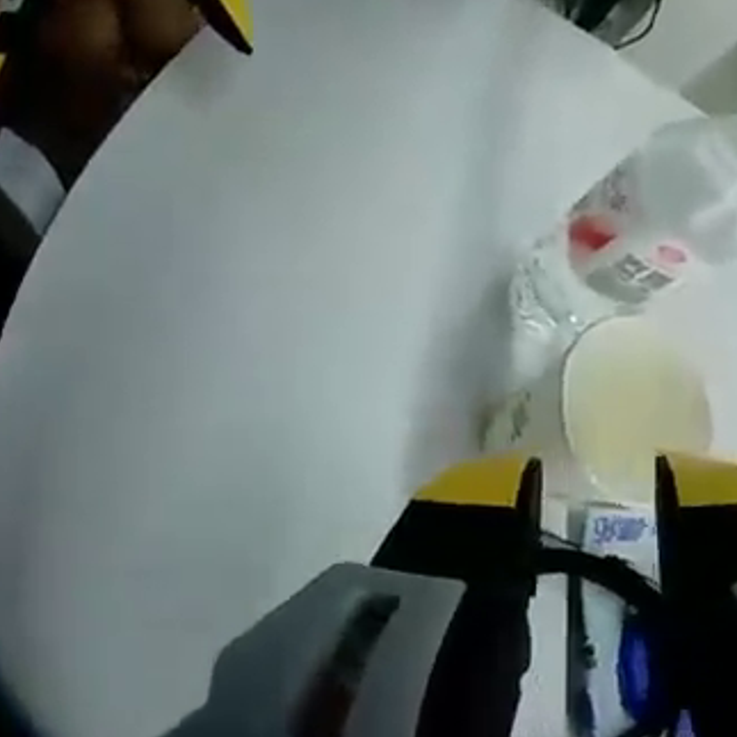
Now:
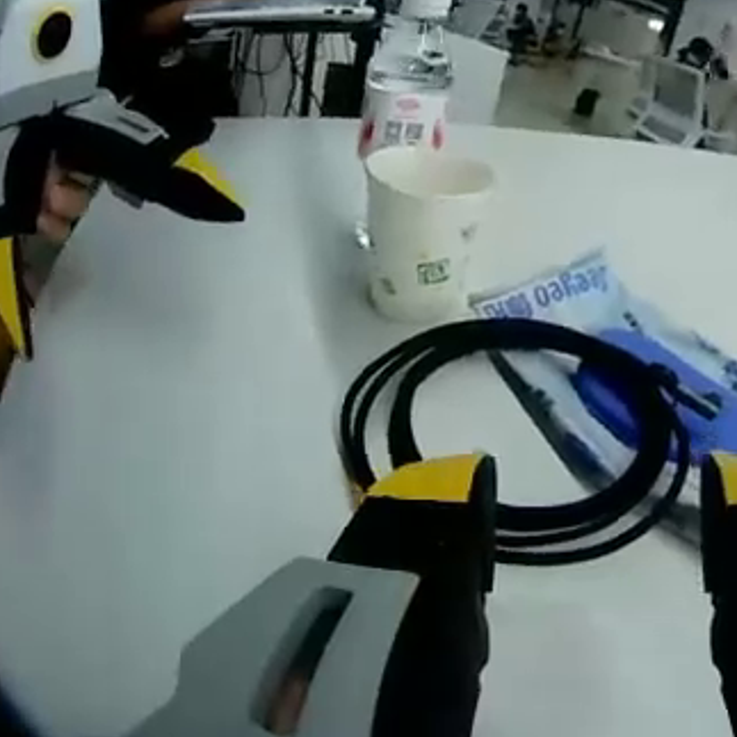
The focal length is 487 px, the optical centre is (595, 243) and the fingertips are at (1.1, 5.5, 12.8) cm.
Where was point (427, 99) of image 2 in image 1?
[696, 263]
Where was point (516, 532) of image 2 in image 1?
out of view
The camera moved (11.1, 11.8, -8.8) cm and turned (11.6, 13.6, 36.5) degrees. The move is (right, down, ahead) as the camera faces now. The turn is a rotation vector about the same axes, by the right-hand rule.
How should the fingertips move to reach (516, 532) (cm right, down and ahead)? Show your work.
In image 1: out of view, so can't triangulate
Estimated depth ≈ 15.5 cm
Right of the camera ≈ -2.9 cm
Down from the camera ≈ 10.7 cm
Offset = (right, down, depth) - fingertips = (-2.9, 10.7, 15.5) - (1.1, 5.5, 12.8) = (-4.0, 5.2, 2.7) cm
Between the fingers? no
